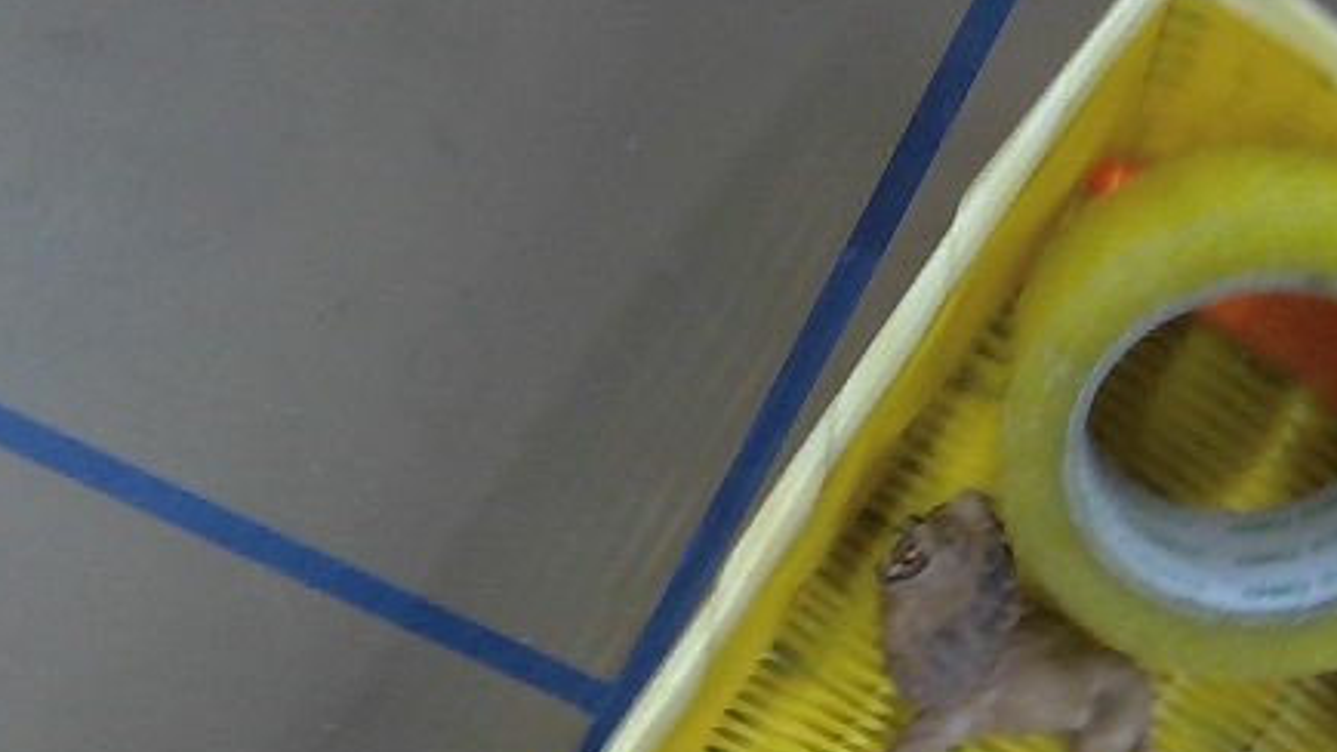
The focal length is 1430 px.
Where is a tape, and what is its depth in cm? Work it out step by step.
Location: (1326, 580)
Opposite edges: (1268, 677), (1289, 153)
Span in the image = √((1289 − 1268)² + (677 − 153)²) = 524 px
Actual span ≈ 11.6 cm
Distance from the camera = focal length × actual span / span in the image = 1430 × 11.6 / 524 = 31.7 cm
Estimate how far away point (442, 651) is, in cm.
37.8
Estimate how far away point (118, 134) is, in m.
0.346
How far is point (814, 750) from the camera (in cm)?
38.1
